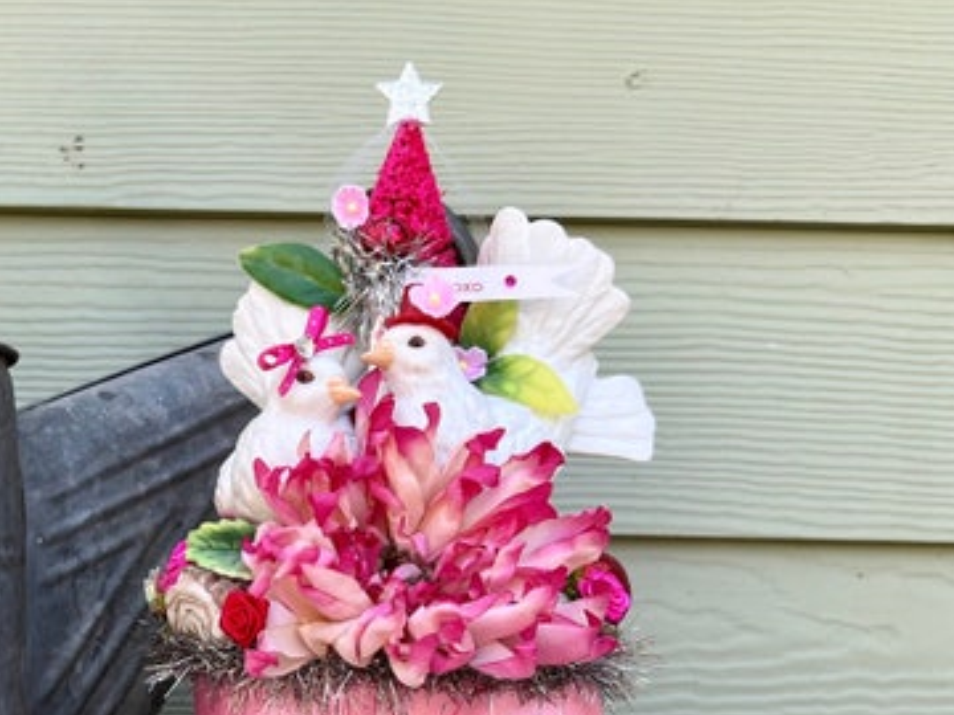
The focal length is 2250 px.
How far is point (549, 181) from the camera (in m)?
0.680
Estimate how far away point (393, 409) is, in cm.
53.3
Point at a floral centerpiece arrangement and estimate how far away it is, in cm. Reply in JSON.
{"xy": [404, 650], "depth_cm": 50.5}
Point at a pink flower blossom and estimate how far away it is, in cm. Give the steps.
Pixel: (422, 557)
Edges: (253, 538), (608, 599)
Apparent span = √((608 - 253)² + (599 - 538)²) = 360 px
Actual span ≈ 8.2 cm
Depth = focal length × actual span / apparent span = 2250 × 8.2 / 360 = 51.2 cm
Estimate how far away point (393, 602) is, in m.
0.508
